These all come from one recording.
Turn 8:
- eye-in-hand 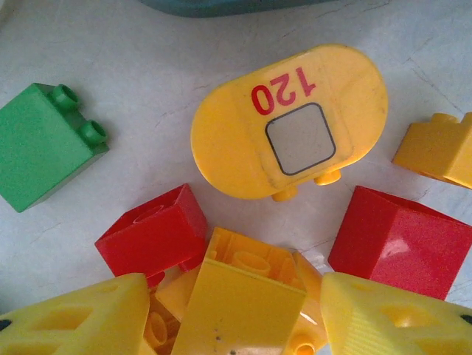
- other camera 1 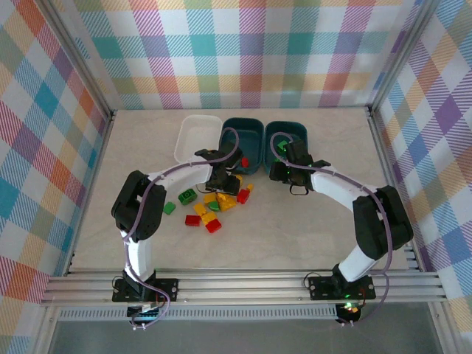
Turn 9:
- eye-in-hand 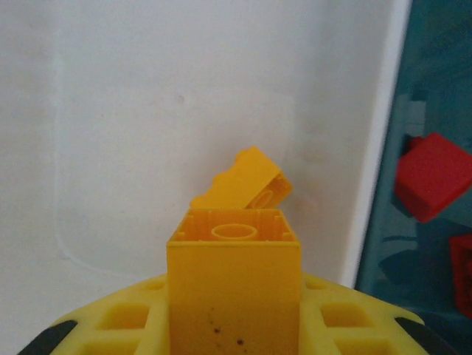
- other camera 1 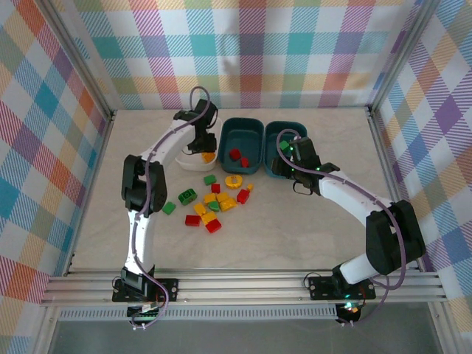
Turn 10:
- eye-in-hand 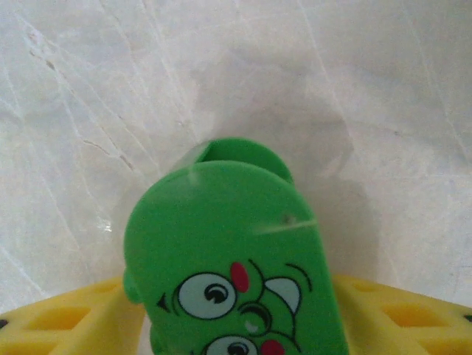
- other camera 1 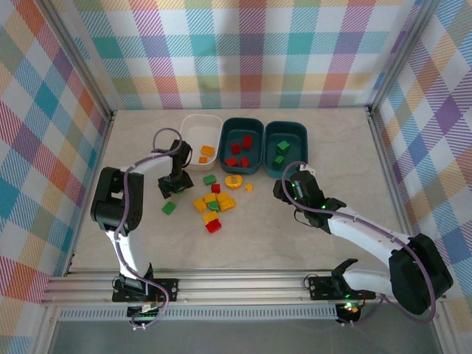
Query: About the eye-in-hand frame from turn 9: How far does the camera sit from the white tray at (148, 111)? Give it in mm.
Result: Depth: 155mm.
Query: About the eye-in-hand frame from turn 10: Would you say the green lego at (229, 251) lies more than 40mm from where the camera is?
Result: Yes
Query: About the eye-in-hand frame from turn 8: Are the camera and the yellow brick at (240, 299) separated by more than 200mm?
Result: No
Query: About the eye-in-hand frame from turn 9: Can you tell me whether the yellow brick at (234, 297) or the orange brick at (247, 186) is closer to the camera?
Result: The yellow brick, by the look of it.
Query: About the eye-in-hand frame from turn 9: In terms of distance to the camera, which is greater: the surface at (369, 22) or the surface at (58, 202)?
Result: It's the surface at (58, 202).
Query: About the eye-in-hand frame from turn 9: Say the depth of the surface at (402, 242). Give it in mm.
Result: Maybe 169mm.
